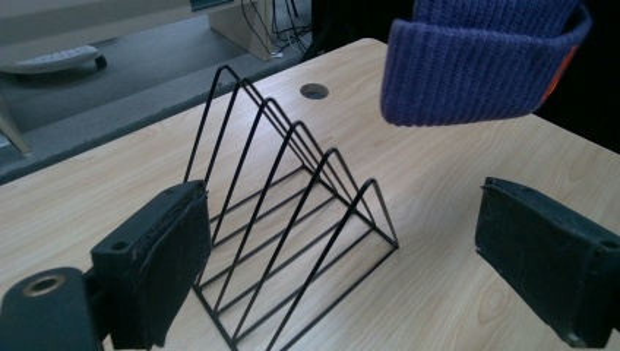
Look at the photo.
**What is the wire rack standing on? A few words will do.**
A light wood-look tabletop

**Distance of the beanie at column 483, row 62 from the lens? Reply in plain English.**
The distance between the camera and the beanie at column 483, row 62 comes out to 18.1 cm.

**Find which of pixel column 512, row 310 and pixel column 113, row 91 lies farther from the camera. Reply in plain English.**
Of pixel column 512, row 310 and pixel column 113, row 91, the more distant from the viewpoint is pixel column 113, row 91.

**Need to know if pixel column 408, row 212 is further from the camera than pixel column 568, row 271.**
Yep.

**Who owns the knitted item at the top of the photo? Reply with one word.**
Unknown

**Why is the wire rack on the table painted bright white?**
The wire rack is actually black, not white.

